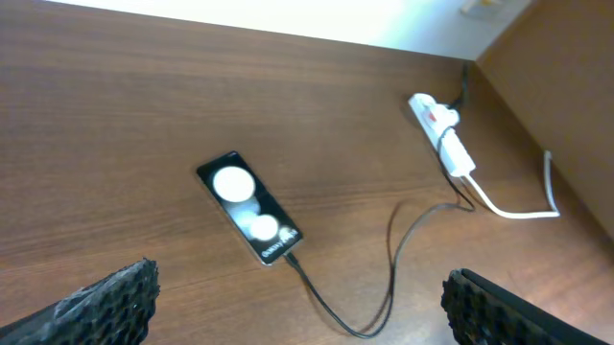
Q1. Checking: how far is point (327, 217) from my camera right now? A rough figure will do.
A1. I'd estimate 47 centimeters.

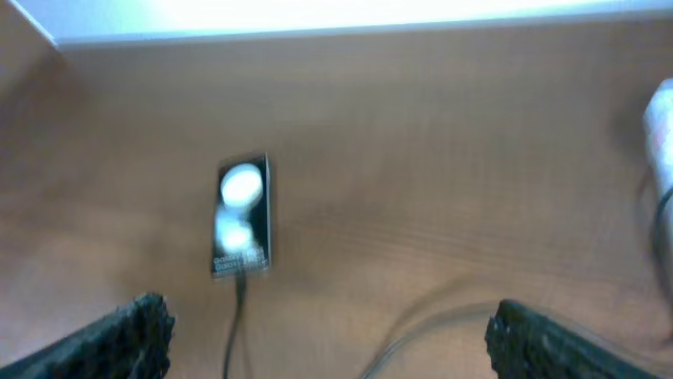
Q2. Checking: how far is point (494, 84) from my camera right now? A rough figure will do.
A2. I'd estimate 45 centimeters.

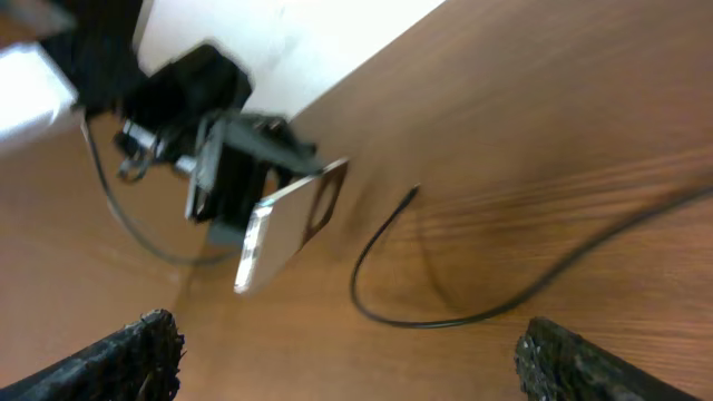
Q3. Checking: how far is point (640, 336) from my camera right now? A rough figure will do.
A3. I'd estimate 18 centimeters.

